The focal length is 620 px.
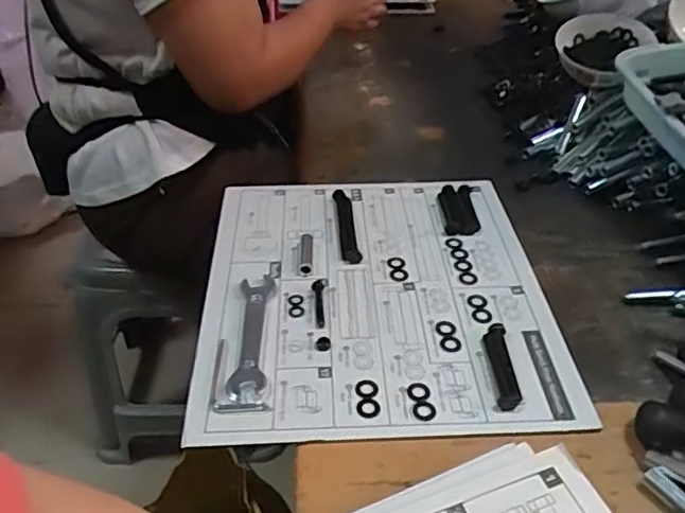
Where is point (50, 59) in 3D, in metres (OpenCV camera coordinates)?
(-0.441, -0.297, 0.934)

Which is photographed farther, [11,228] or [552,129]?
[11,228]

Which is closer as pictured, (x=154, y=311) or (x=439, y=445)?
(x=439, y=445)

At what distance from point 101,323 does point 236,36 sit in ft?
2.047

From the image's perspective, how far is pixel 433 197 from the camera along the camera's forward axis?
76.8 centimetres

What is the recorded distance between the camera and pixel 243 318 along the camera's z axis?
60.5cm

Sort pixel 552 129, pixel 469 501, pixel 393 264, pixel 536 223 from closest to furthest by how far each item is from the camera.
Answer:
pixel 469 501, pixel 393 264, pixel 536 223, pixel 552 129

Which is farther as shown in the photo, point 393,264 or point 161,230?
point 161,230

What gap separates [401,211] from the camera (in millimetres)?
748

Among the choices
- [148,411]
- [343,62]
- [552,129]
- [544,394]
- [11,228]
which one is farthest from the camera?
[11,228]

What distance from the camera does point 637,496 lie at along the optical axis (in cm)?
45.9

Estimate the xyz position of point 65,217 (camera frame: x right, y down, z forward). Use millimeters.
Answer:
(-921, -128, 2057)

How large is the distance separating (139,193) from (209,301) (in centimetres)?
39.7

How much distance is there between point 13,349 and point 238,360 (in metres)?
1.486

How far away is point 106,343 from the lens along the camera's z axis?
1.282 meters

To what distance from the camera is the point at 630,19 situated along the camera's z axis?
89.2 cm

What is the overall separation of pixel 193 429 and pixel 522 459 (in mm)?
251

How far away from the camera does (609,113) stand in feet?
2.771

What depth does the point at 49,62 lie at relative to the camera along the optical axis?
3.087 feet

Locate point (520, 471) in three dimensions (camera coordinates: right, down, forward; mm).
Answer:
(123, 149, 430)

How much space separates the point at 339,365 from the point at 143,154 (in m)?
0.521

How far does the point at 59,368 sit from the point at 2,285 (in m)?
0.391

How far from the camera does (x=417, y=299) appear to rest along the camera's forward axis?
62.0cm
